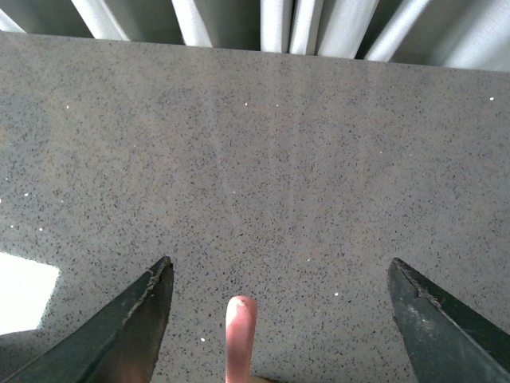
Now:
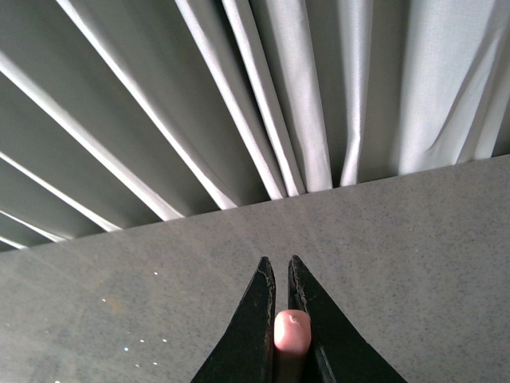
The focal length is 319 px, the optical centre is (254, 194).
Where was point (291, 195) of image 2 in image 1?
[294, 52]
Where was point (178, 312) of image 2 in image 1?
[92, 167]
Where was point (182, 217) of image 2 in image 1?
[126, 40]
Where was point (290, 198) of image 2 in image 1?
[291, 55]
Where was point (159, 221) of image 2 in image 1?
[89, 37]
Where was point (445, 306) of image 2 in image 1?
[469, 244]
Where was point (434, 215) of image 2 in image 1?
[482, 129]
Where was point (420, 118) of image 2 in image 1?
out of view
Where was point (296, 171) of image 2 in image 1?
[319, 10]
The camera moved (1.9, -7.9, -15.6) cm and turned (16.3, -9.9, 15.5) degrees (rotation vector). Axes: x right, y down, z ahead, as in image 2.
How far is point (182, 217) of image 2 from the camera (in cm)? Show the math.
Same point in image 1: (126, 40)
Lens distortion: small
With the camera's turn undone = (126, 40) rotated by (-16.3, 9.9, -15.5) degrees = (173, 172)
Parallax in y = 172 - 217 = -45 px
Pixels from centre = 172 - 194 = -22 px
Depth = (focal length * move down - pixels from centre * move ahead) / parallax = (319 * (-7.9) - (-22) * (-15.6)) / (-45) = (-2520.1 - 343.2) / (-45) = -2863.3 / (-45) = 63.6 cm
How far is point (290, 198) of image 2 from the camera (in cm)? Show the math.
Same point in image 1: (291, 55)
Lens distortion: small
With the camera's turn undone = (291, 55) rotated by (-16.3, 9.9, -15.5) degrees = (318, 139)
Parallax in y = 139 - 198 = -59 px
Pixels from centre = 139 - 194 = -55 px
Depth = (focal length * move down - pixels from centre * move ahead) / parallax = (319 * (-7.9) - (-55) * (-15.6)) / (-59) = (-2520.1 - 858) / (-59) = -3378.1 / (-59) = 57.3 cm
